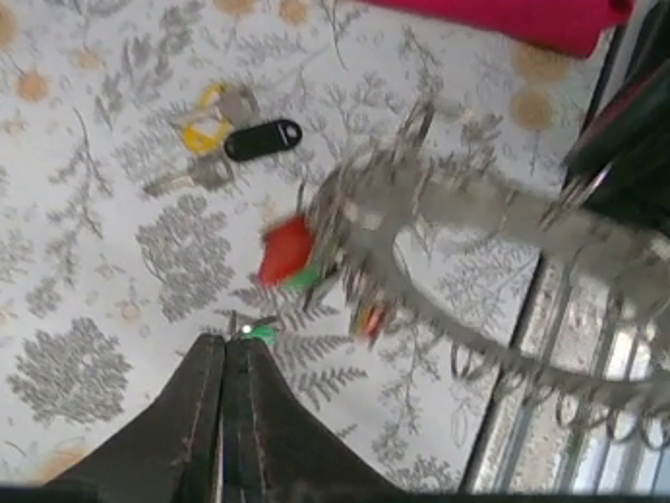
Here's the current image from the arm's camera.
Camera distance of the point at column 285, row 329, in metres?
0.413 m.
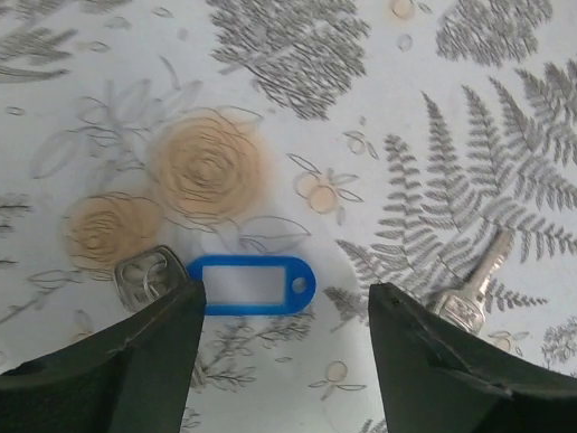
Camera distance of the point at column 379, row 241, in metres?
0.168 m.
